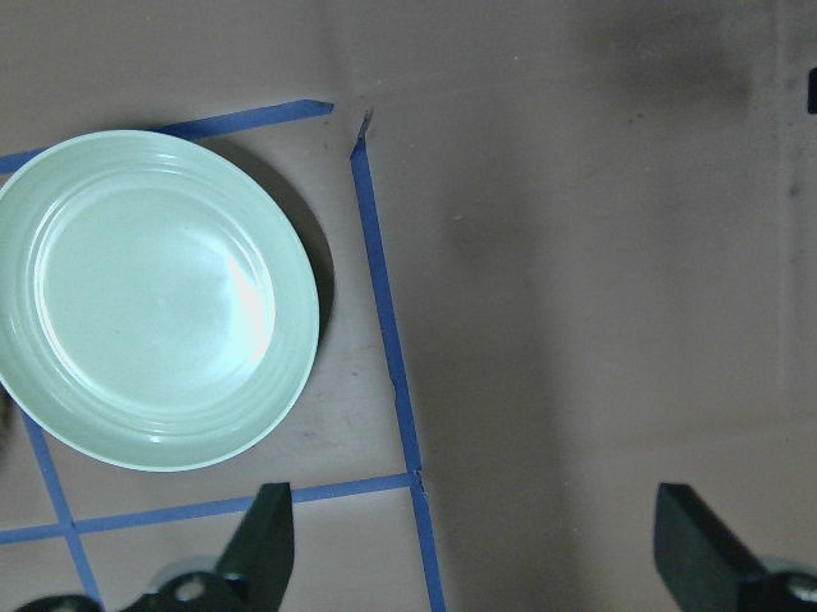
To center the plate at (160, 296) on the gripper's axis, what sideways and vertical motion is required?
Left by 0.164 m, then up by 0.042 m

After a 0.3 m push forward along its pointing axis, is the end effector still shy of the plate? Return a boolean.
False

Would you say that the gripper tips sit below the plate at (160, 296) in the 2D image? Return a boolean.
True

